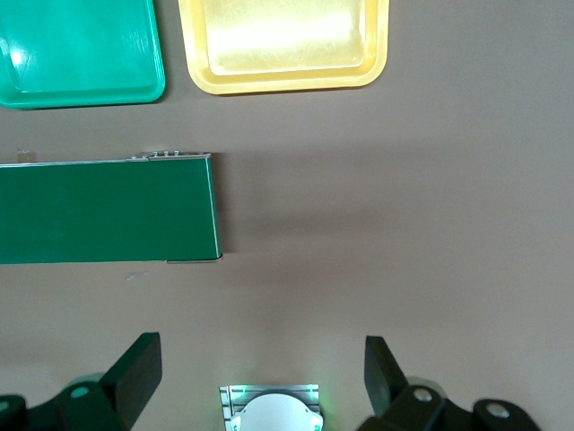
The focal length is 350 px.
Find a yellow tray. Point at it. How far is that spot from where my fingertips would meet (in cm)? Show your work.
Where the fingertips would meet: at (266, 343), depth ≈ 16.4 cm
Yellow tray: at (246, 45), depth ≈ 47.5 cm
Forward = object depth − fingertip depth = 47.5 − 16.4 = 31.1 cm
Right of the fingertips ≈ -4.9 cm
Down from the fingertips ≈ -29.6 cm
Distance = √(forward² + right² + down²) = √(31.1² + (-4.9)² + (-29.6)²) = 43.2 cm
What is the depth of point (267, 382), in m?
0.687
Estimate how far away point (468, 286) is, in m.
0.598
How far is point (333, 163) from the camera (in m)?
0.530
